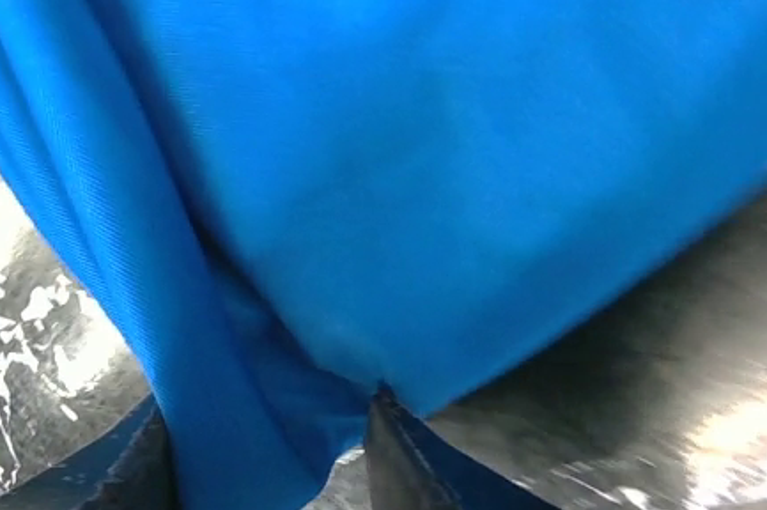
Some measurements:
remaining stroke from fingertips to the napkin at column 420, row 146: 1.9 cm
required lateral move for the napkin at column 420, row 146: Right
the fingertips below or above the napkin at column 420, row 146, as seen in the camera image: Below
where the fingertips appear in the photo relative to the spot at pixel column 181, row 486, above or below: Above
